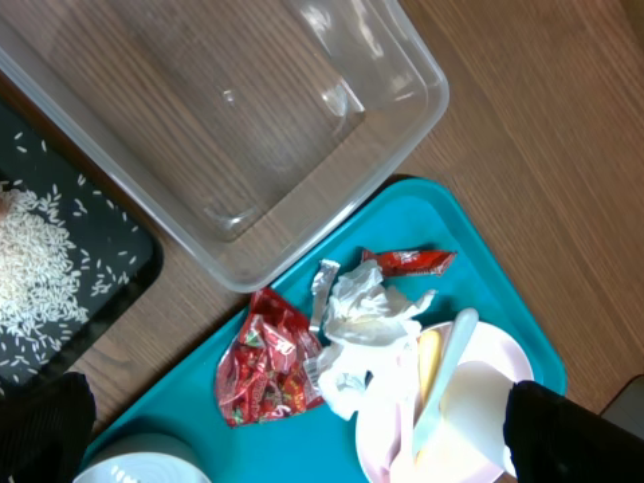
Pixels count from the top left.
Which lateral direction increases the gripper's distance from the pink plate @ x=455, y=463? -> left
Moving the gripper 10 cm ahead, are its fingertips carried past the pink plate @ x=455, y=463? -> nope
